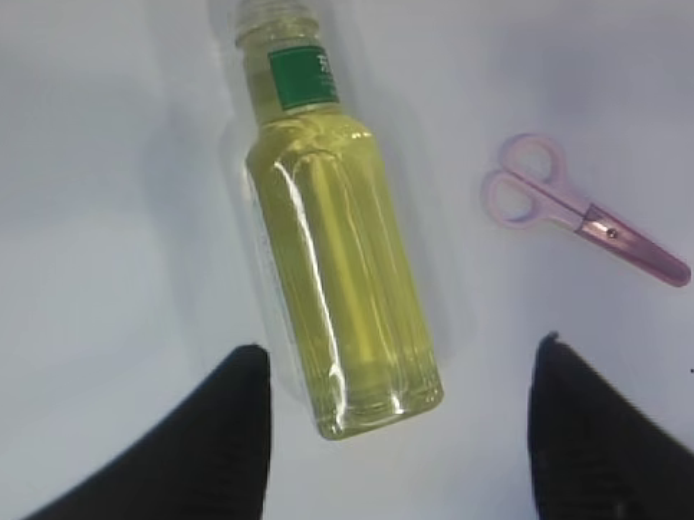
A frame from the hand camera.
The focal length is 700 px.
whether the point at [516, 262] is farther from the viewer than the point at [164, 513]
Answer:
yep
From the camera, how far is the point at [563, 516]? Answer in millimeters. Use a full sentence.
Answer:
From the viewpoint of this photo, the point at [563, 516] is 103 millimetres away.
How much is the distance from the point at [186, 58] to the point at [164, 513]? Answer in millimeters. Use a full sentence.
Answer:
The point at [164, 513] lies at a distance from the point at [186, 58] of about 320 millimetres.
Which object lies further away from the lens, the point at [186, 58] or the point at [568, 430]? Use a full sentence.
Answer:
Of the point at [186, 58] and the point at [568, 430], the one sitting further away is the point at [186, 58].
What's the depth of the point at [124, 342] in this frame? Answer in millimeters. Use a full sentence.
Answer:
The distance from the camera to the point at [124, 342] is 360 millimetres.
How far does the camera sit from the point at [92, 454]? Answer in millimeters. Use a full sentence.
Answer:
The camera is separated from the point at [92, 454] by 359 millimetres.
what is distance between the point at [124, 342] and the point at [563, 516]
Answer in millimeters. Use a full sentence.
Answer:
The distance of the point at [124, 342] from the point at [563, 516] is about 293 millimetres.
